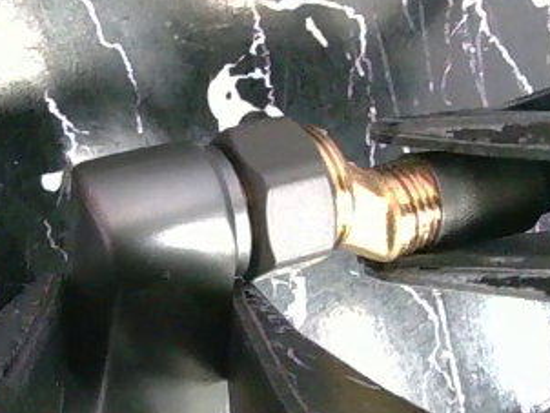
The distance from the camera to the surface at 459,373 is 0.293 m.
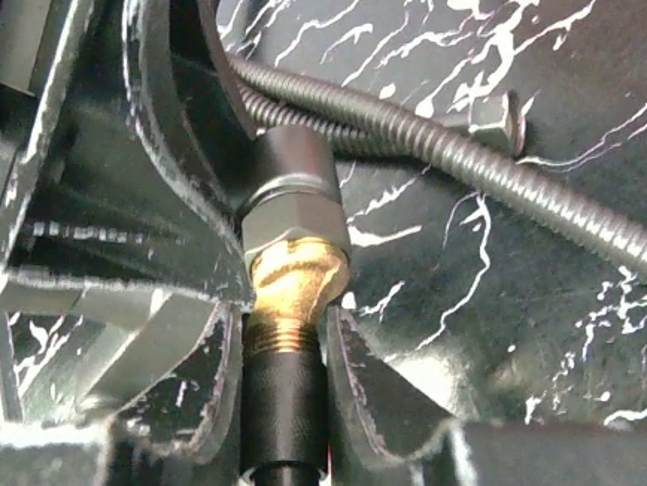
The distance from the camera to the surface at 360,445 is 0.069 m.
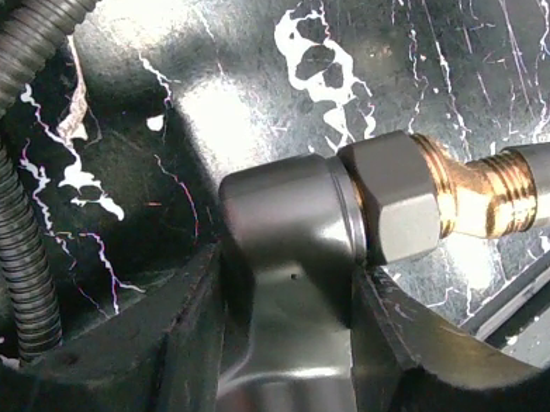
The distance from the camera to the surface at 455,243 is 0.275 m.
